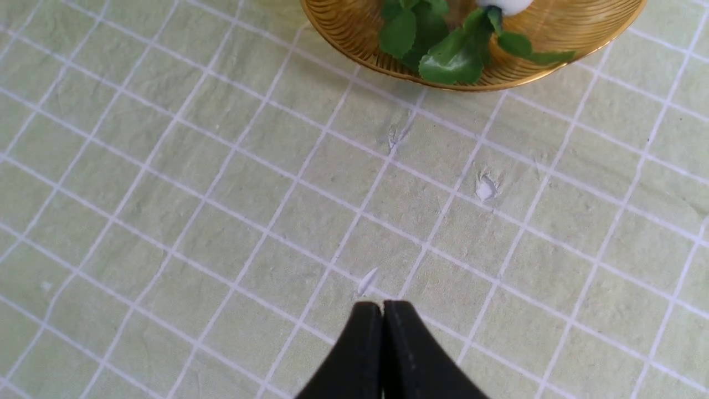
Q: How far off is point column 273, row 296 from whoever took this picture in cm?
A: approx. 31.6 cm
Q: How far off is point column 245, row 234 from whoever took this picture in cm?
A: approx. 32.6 cm
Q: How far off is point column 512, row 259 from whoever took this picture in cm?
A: approx. 31.4 cm
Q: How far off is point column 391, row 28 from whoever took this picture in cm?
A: approx. 31.9 cm
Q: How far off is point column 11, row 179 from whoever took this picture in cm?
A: approx. 34.5 cm
